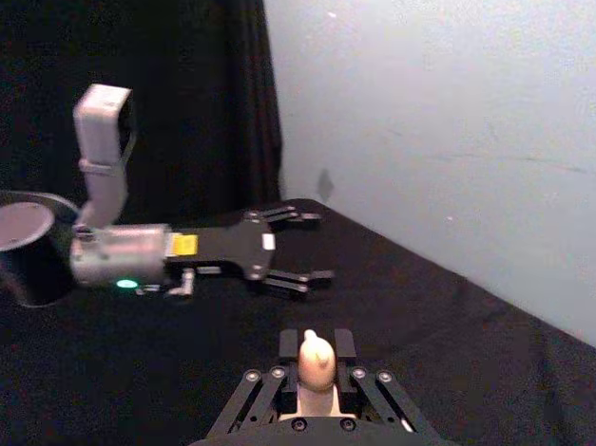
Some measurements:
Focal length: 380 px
camera range to pixel 264,418 (millimeters): 113
pixel 567,179 depth (from camera) (millimeters): 375
distance from camera to pixel 455,248 (millimeters): 526
pixel 583,370 range from camera (millimeters): 351
pixel 473,292 farther than pixel 499,373 by (millimeters): 126
pixel 152,316 camera distance (millimeters): 465
measured distance pixel 152,316 to pixel 473,292 (millimeters): 410
